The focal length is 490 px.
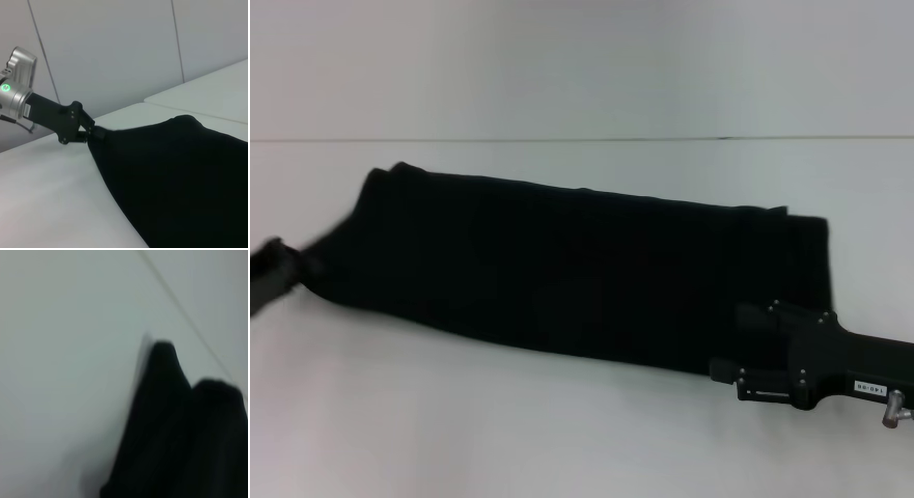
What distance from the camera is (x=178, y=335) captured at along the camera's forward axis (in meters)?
0.356

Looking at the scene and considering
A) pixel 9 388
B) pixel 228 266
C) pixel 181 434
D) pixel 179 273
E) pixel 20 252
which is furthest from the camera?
pixel 228 266

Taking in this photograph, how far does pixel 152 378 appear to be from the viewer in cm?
29.5

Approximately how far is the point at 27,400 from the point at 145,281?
0.538 feet

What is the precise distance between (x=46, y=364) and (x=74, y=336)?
0.031 meters

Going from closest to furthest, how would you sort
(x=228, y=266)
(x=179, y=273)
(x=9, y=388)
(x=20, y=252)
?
(x=9, y=388), (x=20, y=252), (x=179, y=273), (x=228, y=266)

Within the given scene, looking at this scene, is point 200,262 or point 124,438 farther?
point 200,262

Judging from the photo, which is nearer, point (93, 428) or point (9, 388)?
point (9, 388)

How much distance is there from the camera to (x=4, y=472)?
0.183 m

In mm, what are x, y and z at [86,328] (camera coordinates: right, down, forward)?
(-20, -25, 262)

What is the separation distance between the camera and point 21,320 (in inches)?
8.62

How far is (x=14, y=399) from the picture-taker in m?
0.199

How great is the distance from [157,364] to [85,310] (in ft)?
0.209

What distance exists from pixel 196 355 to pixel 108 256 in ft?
0.350

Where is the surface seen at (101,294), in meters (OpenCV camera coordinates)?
(-0.013, -0.046, 0.286)

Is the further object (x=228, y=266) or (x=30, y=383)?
(x=228, y=266)

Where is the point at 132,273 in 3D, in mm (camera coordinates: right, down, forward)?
(5, -67, 328)

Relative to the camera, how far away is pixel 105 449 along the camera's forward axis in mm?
241

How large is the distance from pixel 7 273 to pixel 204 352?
0.203 metres

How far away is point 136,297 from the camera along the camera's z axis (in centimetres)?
32.1

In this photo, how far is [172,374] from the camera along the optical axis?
30.5 cm

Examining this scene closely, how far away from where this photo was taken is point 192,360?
0.360 m

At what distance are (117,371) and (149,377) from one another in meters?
0.029
